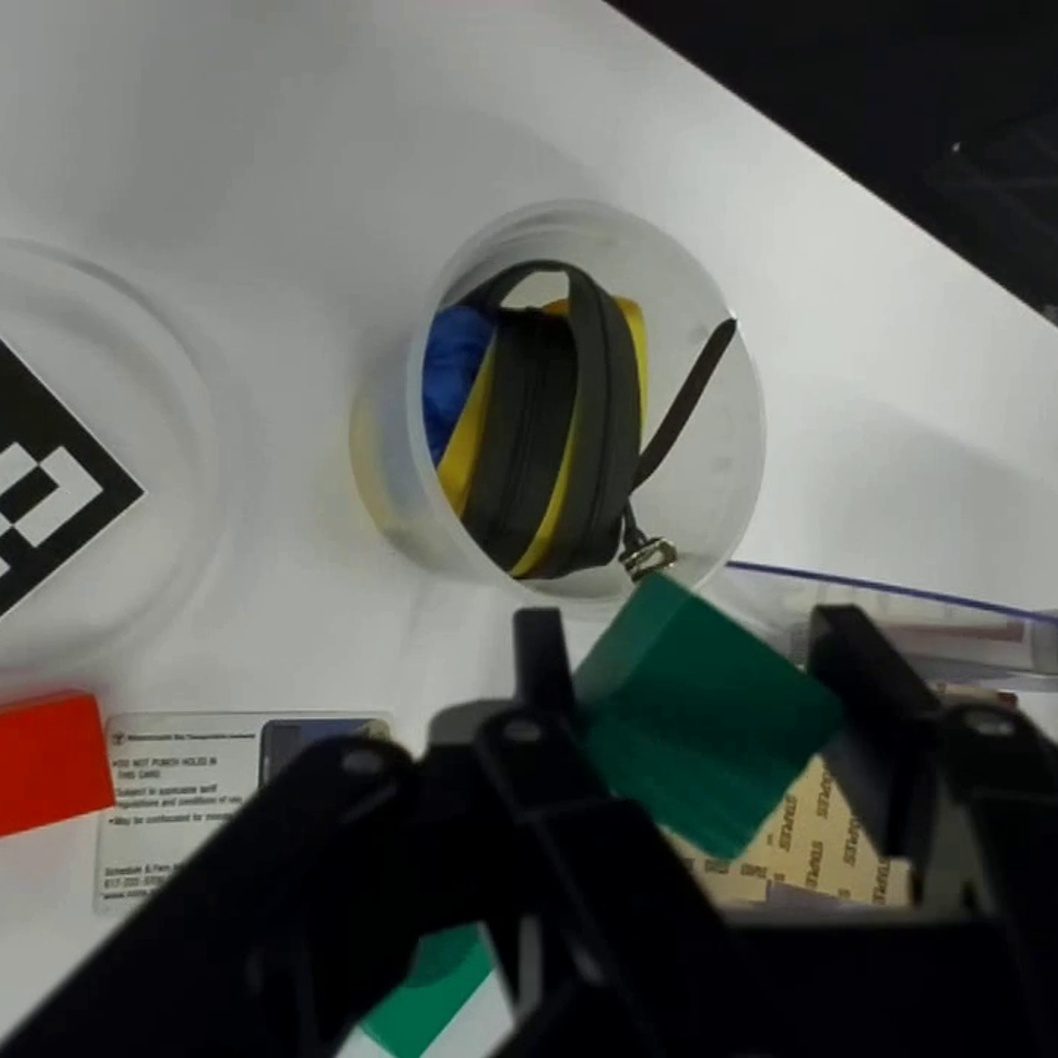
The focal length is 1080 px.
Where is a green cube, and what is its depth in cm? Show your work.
Position in the image: (710, 720)
Opposite edges: (593, 645), (788, 790)
Size in the image = √((788 − 593)² + (790 − 645)²) = 243 px
Real size ≈ 3.4 cm
Depth = focal length × real size ÷ size in the image = 1080 × 3.4 ÷ 243 = 15.1 cm
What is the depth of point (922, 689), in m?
0.14
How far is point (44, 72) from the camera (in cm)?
29.6
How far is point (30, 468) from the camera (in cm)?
28.5
